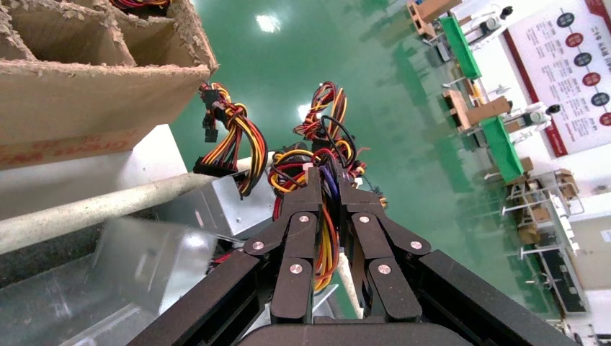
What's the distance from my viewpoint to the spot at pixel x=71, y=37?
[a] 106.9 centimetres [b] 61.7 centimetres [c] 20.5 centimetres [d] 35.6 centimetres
d
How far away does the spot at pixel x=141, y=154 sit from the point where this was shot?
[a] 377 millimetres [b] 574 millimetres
b
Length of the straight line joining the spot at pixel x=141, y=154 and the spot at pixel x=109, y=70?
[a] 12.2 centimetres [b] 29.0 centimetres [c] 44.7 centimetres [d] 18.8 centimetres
b
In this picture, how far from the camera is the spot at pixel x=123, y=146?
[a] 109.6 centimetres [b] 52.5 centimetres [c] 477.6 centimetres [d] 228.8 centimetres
b
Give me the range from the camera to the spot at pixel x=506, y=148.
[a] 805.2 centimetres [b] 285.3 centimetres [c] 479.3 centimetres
c
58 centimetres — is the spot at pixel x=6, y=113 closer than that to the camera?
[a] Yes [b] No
a
